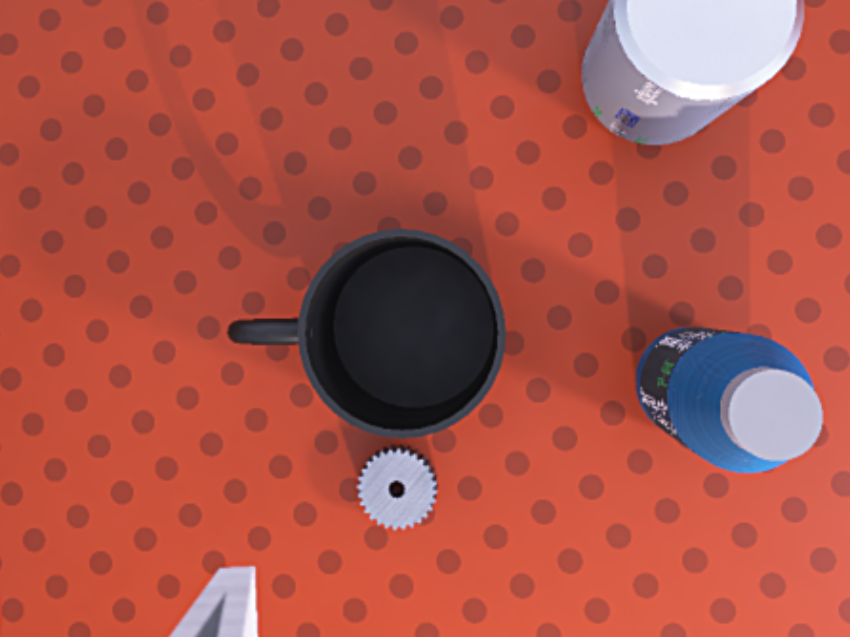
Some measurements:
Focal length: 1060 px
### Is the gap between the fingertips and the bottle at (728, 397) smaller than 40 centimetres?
yes

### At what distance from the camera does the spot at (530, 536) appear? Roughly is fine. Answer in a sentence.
The spot at (530, 536) appears at a camera distance of 49 centimetres.

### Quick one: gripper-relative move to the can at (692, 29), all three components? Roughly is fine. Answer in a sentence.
Seen from the gripper's frame, the fingertips reach the can at (692, 29) by moving 9 centimetres to the right, 6 centimetres up and 26 centimetres forward.

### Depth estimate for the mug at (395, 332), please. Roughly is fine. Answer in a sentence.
The range from the camera to the mug at (395, 332) is 50 centimetres.

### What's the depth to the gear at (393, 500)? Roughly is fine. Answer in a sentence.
Seen from the camera, the gear at (393, 500) lies at a depth of 48 centimetres.

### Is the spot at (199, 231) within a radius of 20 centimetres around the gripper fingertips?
no

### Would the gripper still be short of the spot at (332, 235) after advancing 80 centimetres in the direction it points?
no

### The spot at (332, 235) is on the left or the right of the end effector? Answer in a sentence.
To center on the spot at (332, 235), the arm must translate left.

